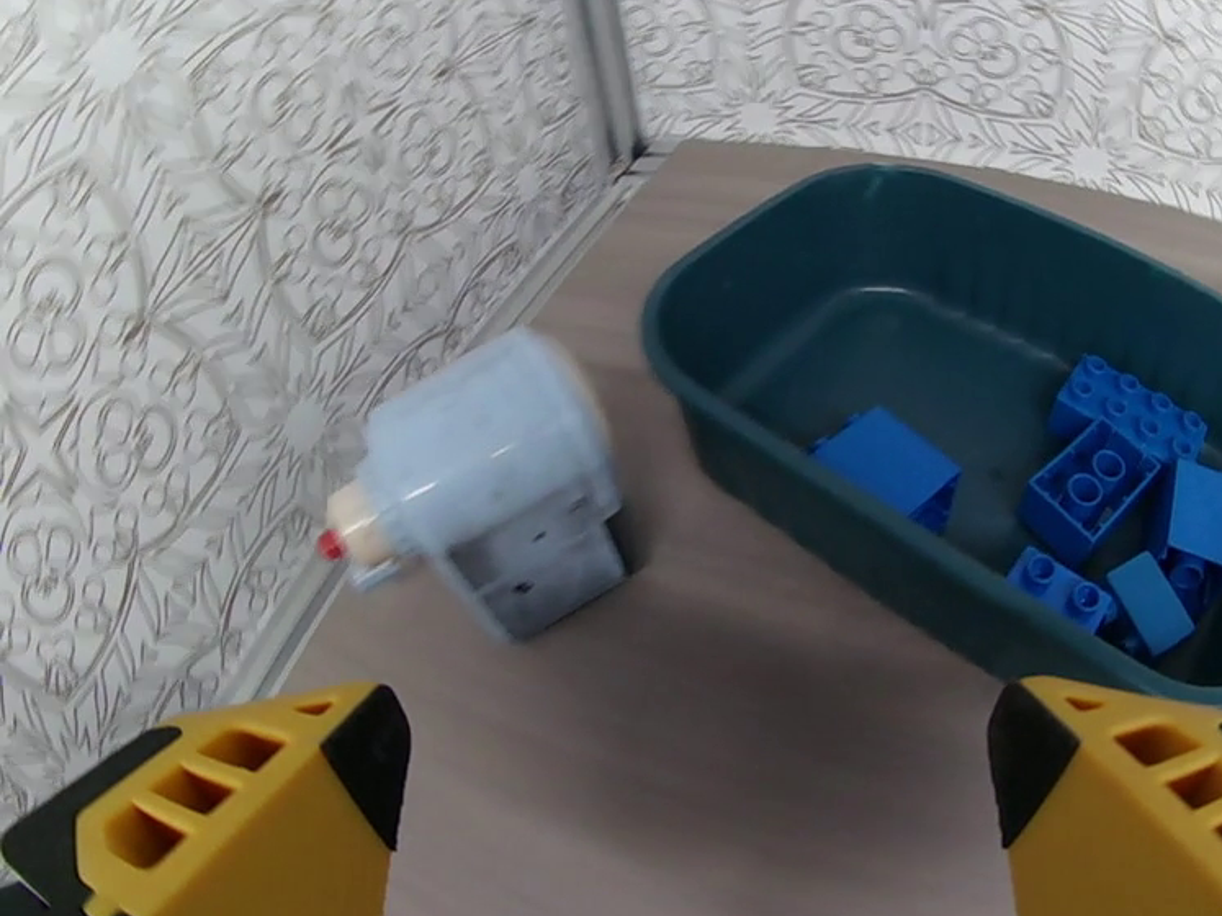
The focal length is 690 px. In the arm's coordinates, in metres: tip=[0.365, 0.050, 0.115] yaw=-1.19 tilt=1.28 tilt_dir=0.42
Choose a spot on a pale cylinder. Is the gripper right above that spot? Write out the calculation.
Pale cylinder: pixel (491, 475)
Going straight down, the gripper lands at: (722, 852)
Gap right in the picture ≈ -0.052 m
Gap up in the picture ≈ 0.082 m
Picture right, in the arm's axes = (cos(yaw), sin(yaw)) = (cos(-1.19), sin(-1.19)) = (0.372, -0.928)
Picture up, in the arm's axes = (-sin(yaw), cos(yaw)) = (0.928, 0.372)
Move = gap right × picture right + gap up × picture up = -0.052 × (0.372, -0.928) + 0.082 × (0.928, 0.372) = (0.057, 0.079) m
Target = tip + move = (0.365, 0.050) + (0.057, 0.079) = (0.422, 0.129) m
Length of the move = √(0.057² + 0.079²) = 0.097 m
Lined up (within 0.02 m)? 0.097 ≥ 0.02, so no
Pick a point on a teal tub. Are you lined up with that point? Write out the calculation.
Teal tub: pixel (818, 237)
Going straight down, the gripper lands at: (722, 852)
Gap right in the picture ≈ 0.056 m
Gap up in the picture ≈ 0.228 m
Picture right, in the arm's axes = (cos(yaw), sin(yaw)) = (cos(-1.19), sin(-1.19)) = (0.372, -0.928)
Picture up, in the arm's axes = (-sin(yaw), cos(yaw)) = (0.928, 0.372)
Move = gap right × picture right + gap up × picture up = 0.056 × (0.372, -0.928) + 0.228 × (0.928, 0.372) = (0.232, 0.033) m
Target = tip + move = (0.365, 0.050) + (0.232, 0.033) = (0.597, 0.083) m
Length of the move = √(0.232² + 0.033²) = 0.234 m
Lined up (within 0.02 m)? 0.234 ≥ 0.02, so no
